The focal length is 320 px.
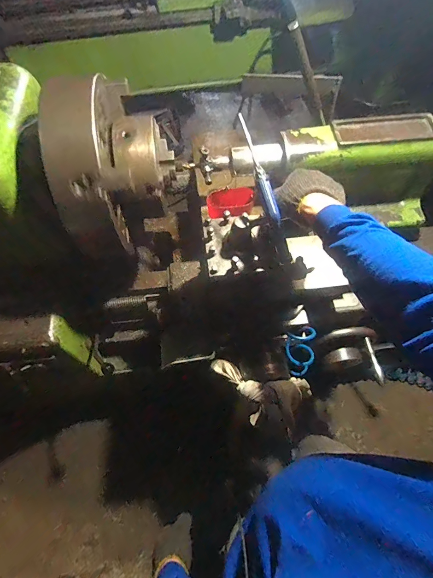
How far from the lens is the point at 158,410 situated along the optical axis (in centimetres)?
129.2

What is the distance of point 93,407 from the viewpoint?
1321mm

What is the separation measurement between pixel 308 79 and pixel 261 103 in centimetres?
118.8

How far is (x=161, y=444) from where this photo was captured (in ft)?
4.22

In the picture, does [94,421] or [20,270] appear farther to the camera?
[94,421]

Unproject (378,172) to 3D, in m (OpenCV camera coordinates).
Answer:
(0.493, -0.354, 0.982)

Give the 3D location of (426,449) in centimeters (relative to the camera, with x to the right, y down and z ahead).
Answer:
(85.8, 65.7, 131.9)

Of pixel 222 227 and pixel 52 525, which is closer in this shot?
pixel 222 227

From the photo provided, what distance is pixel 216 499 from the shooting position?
3.920ft

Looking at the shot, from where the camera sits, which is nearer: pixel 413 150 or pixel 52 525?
pixel 413 150

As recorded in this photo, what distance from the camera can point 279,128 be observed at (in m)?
1.94

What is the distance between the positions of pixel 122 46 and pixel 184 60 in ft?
1.01

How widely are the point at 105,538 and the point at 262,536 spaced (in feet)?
3.86

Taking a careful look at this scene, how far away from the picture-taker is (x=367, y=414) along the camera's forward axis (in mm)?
1425

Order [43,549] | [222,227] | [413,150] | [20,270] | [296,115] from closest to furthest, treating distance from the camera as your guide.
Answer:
1. [222,227]
2. [413,150]
3. [20,270]
4. [43,549]
5. [296,115]

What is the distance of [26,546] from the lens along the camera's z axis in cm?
129.0

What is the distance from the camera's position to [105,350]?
1.17 metres

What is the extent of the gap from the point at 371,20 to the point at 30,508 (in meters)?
2.63

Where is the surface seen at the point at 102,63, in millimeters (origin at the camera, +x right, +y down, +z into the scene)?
(-533, -1048, 1502)

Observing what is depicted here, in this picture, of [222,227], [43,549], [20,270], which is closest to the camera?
[222,227]

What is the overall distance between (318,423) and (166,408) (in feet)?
2.26

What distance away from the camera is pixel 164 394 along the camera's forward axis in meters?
1.29

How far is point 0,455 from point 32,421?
0.17 m
